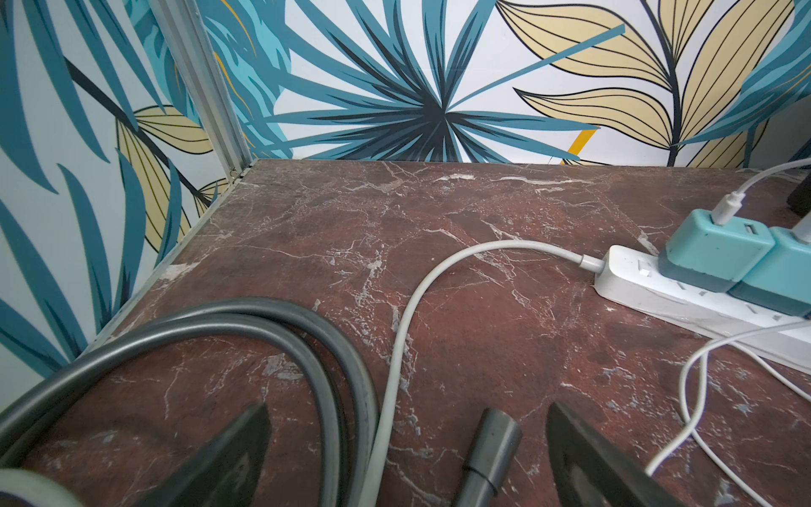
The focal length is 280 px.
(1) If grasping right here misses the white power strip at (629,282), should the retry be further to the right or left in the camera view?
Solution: right
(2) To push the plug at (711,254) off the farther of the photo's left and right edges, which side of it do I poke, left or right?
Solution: right
